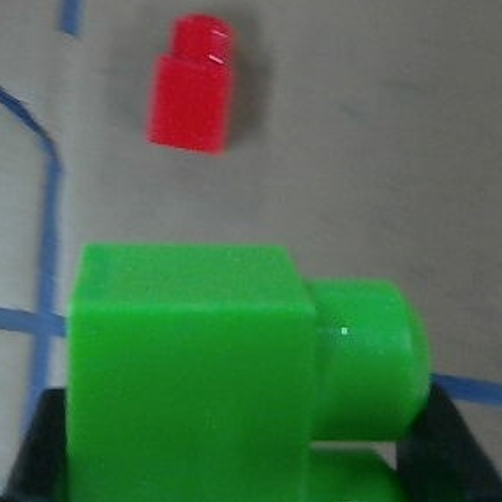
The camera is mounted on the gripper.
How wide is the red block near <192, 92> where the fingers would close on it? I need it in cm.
about 3.1 centimeters
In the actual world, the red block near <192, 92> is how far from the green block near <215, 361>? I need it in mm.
about 217 millimeters
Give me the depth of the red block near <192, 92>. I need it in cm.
about 33.8 centimeters
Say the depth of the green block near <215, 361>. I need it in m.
about 0.127 meters
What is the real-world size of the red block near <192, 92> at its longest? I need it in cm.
about 5.6 centimeters
